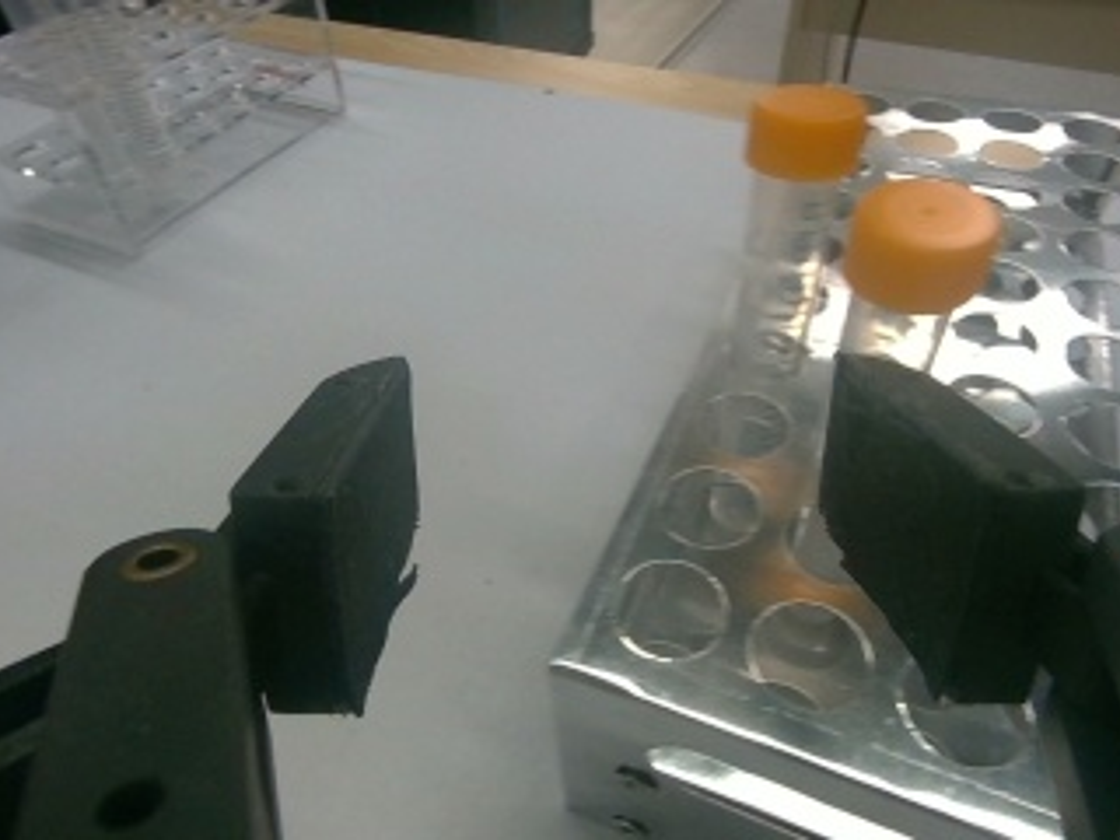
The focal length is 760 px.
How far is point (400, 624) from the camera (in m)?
0.210
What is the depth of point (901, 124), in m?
0.249
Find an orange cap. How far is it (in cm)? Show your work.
Position in the image: (925, 225)
Opposite edges: (853, 234), (987, 258)
Size in the image = √((987 - 853)² + (258 - 234)²) = 136 px
Real size ≈ 1.9 cm
Distance = focal length × real size / size in the image = 760 × 1.9 / 136 = 10.6 cm
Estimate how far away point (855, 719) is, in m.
0.116
